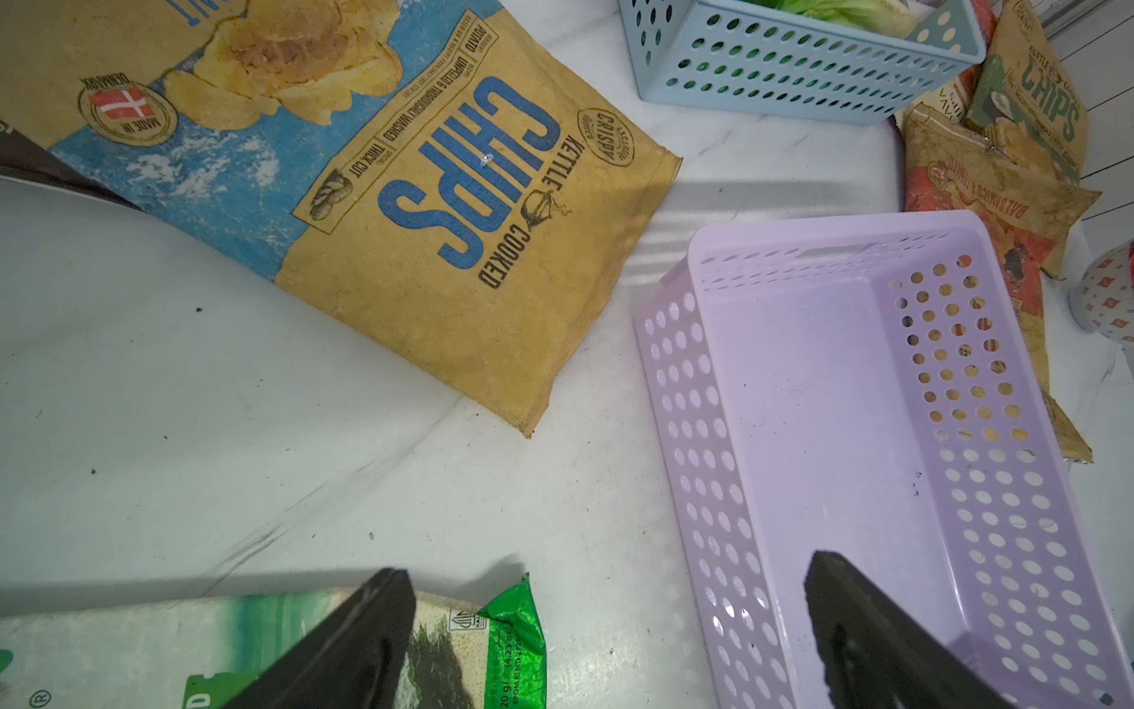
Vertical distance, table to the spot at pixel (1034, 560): 62 mm
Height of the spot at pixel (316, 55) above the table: 15 mm
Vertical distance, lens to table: 222 mm
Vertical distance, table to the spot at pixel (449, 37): 15 mm
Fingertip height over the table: 125 mm
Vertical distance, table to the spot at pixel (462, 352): 21 mm
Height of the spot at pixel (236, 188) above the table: 19 mm
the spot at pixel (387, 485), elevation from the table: 0 mm
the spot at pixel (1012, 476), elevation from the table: 62 mm
